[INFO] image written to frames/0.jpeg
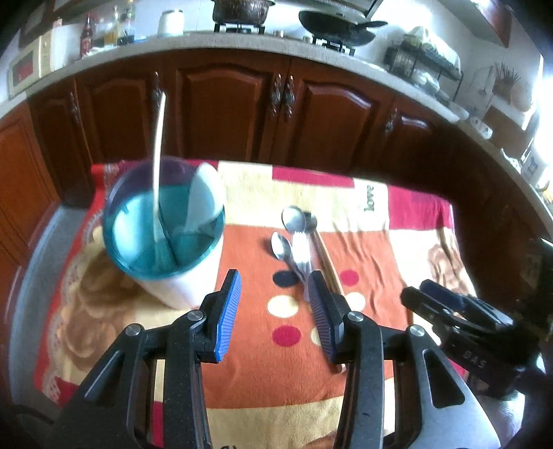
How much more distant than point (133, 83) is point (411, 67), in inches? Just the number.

9.8

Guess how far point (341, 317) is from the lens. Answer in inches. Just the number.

3.1

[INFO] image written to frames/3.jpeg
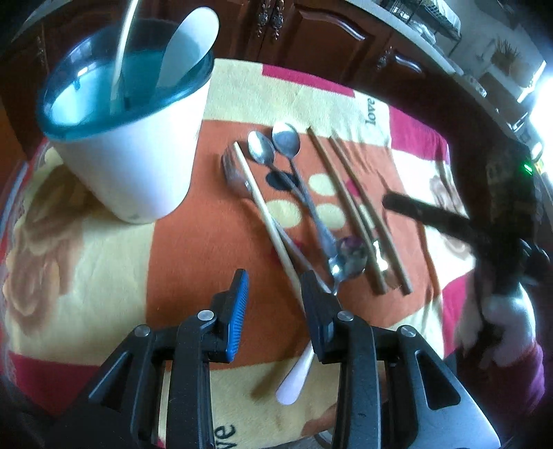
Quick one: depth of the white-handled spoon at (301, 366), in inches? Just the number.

5.3

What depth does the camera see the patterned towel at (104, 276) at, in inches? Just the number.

5.1

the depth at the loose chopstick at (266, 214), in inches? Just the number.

7.4

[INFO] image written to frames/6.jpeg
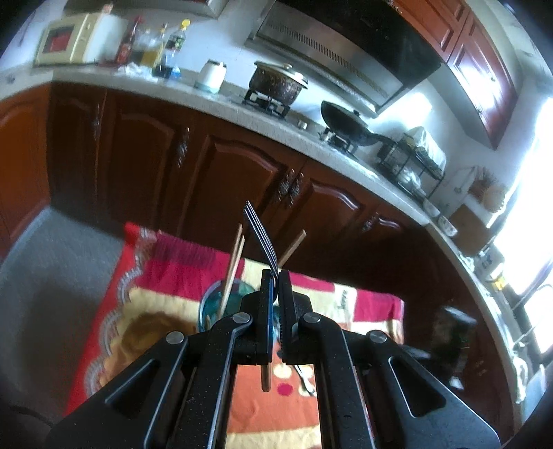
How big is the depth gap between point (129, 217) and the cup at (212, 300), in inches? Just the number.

20.8

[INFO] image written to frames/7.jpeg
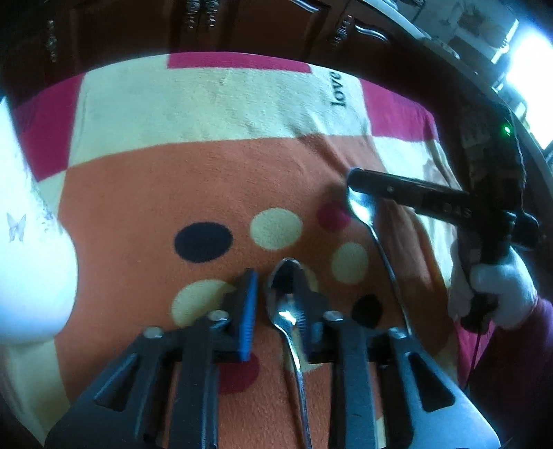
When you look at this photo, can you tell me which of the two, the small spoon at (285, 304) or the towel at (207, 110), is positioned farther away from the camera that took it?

towel

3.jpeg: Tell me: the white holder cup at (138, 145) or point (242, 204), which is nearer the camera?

white holder cup at (138, 145)

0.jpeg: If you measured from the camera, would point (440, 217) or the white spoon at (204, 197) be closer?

white spoon at (204, 197)

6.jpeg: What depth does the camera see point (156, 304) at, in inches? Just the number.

13.6

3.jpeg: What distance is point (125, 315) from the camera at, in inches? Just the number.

4.9

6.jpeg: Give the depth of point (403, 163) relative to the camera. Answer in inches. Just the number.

44.2

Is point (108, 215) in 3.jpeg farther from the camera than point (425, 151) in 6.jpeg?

no

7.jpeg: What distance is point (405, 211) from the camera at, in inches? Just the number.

8.1

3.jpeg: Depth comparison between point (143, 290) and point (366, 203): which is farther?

point (366, 203)

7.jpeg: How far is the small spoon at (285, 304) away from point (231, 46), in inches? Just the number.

24.9

